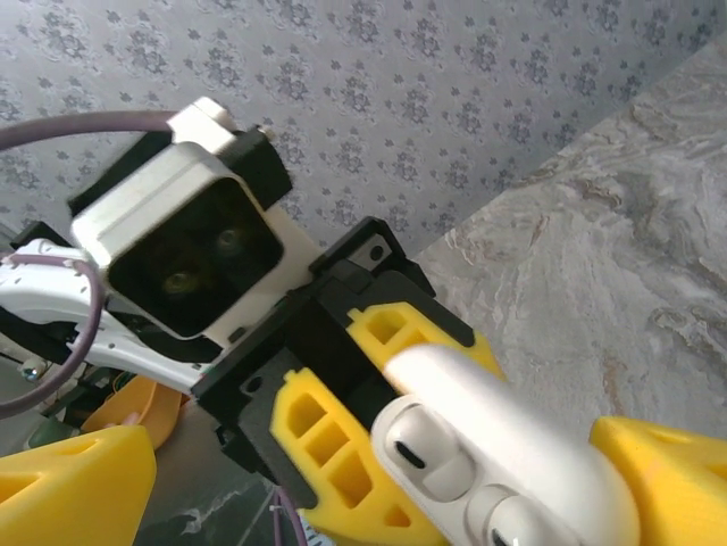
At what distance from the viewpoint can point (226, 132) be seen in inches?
5.26

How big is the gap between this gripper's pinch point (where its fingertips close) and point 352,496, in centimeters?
3.1

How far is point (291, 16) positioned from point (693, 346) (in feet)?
1.80

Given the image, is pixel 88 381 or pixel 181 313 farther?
pixel 88 381

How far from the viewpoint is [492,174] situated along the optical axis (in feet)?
2.32

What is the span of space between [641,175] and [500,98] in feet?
0.76

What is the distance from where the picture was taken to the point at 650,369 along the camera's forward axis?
371mm

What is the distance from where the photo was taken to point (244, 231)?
0.12 meters

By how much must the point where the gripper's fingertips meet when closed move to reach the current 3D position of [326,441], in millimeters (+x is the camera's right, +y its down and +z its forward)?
(-12, 11, 28)

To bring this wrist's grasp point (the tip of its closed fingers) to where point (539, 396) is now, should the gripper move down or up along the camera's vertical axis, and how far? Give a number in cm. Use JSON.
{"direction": "down", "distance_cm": 8.0}

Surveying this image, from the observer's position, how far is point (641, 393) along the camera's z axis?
0.36 meters

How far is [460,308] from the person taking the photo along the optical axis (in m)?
0.55

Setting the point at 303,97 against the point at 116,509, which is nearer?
the point at 116,509

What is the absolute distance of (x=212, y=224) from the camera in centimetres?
11.5

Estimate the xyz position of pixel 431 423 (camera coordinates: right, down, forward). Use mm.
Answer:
(15, 33, 98)

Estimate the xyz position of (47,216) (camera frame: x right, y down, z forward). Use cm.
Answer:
(-43.7, -7.8, 60.4)

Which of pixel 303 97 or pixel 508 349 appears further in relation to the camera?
pixel 303 97

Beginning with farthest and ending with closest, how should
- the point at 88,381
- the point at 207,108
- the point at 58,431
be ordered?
1. the point at 88,381
2. the point at 58,431
3. the point at 207,108

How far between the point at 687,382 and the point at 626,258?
14.7cm

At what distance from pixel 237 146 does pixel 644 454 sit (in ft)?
0.39

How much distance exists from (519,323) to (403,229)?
0.29m

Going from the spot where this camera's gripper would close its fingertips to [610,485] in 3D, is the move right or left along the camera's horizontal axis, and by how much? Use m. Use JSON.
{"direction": "right", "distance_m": 0.040}

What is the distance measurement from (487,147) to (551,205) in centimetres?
16.3

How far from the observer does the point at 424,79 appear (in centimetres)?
60.9

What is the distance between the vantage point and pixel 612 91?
676 millimetres

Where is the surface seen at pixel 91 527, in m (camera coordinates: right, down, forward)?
(-0.046, 0.043, 0.075)

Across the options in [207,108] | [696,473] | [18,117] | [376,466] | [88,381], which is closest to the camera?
[696,473]
